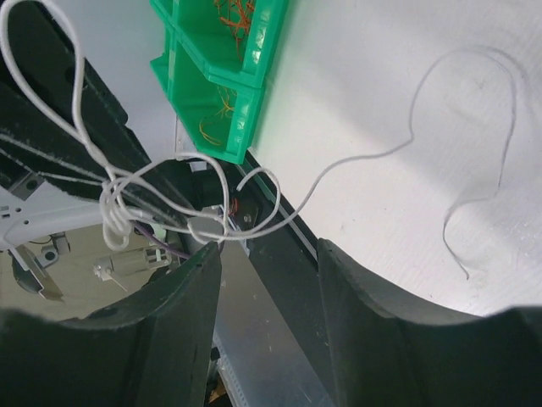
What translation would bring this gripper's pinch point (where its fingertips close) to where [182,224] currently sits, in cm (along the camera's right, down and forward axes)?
(-4.7, -0.9, 2.9)

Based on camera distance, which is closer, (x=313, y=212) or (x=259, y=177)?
(x=313, y=212)

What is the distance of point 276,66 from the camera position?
16.33 inches

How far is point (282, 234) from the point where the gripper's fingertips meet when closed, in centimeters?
31.6

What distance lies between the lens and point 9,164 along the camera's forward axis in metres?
0.175

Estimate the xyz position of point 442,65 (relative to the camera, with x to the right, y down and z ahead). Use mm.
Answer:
(126, -105, 242)

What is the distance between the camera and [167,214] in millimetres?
171

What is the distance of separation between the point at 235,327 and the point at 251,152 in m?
0.373

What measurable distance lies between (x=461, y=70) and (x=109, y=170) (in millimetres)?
237

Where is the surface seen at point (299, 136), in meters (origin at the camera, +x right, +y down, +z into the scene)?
(0.033, -0.087, 0.402)

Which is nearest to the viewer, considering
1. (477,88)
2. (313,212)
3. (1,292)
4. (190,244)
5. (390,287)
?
(390,287)

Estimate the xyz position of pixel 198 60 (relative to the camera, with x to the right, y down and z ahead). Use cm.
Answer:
(-9.5, -19.1, 42.6)

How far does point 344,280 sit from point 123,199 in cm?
12.4

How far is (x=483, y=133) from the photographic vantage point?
225mm

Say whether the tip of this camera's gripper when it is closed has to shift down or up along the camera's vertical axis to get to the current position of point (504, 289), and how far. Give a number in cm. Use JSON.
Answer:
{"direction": "down", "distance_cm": 4.0}

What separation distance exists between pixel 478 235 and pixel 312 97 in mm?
221

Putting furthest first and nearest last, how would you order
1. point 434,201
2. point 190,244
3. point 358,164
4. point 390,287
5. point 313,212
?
point 190,244
point 313,212
point 358,164
point 434,201
point 390,287

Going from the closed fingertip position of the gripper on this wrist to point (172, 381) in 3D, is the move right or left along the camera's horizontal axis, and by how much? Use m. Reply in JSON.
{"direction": "left", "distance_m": 0.022}

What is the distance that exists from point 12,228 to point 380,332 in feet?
1.582

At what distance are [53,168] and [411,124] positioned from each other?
10.03 inches

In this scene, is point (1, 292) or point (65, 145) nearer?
point (65, 145)

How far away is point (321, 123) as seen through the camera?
1.193ft

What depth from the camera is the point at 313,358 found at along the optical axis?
0.448 metres

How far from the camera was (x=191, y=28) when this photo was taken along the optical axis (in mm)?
468

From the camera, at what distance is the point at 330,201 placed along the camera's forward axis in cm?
37.3

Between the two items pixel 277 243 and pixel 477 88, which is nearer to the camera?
pixel 477 88

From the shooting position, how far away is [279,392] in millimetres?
553
